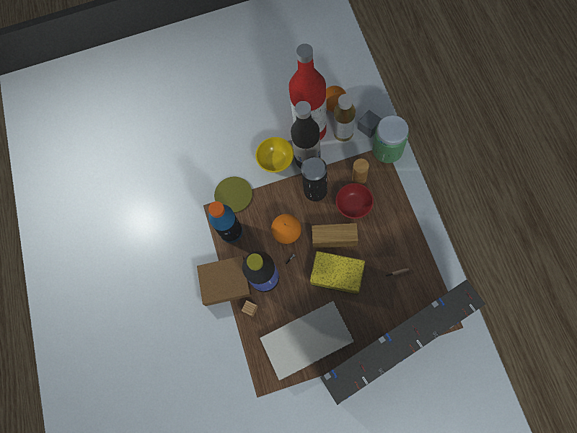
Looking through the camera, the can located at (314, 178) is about 101.6 centimeters away.
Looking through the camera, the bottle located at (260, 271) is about 96.4 centimeters away.
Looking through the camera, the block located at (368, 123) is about 114.9 centimeters away.
